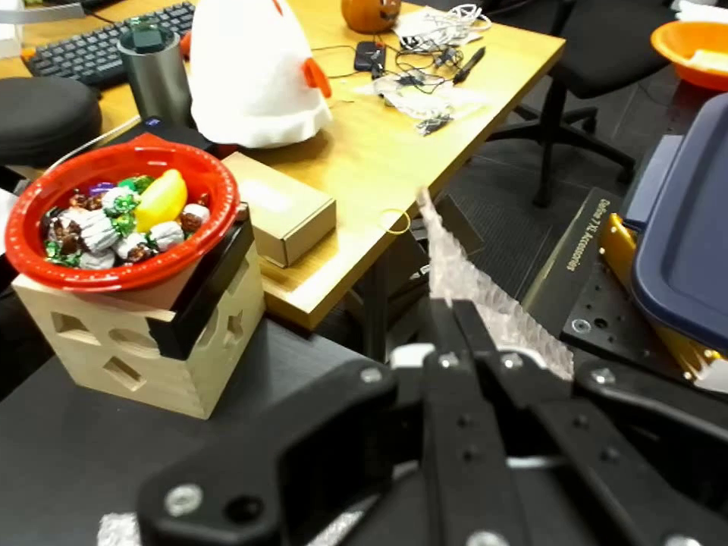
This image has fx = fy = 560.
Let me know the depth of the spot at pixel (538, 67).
91.1 cm.
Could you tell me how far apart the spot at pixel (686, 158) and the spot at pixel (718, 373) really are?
17.9 cm.
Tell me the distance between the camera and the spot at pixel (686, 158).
46.9 cm.
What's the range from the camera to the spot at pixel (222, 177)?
44.4 cm.
